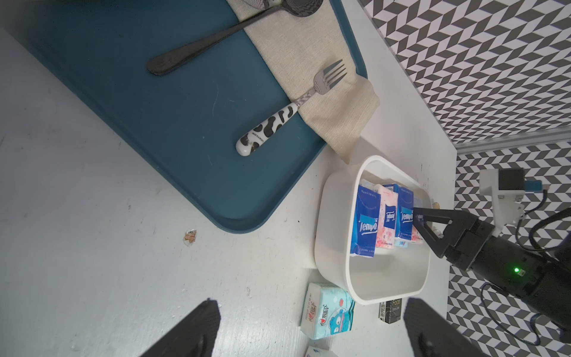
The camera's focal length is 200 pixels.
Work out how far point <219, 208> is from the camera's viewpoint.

18.6 cm

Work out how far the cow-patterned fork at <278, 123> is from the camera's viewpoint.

21.2 cm

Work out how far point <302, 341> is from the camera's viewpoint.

25.6 cm

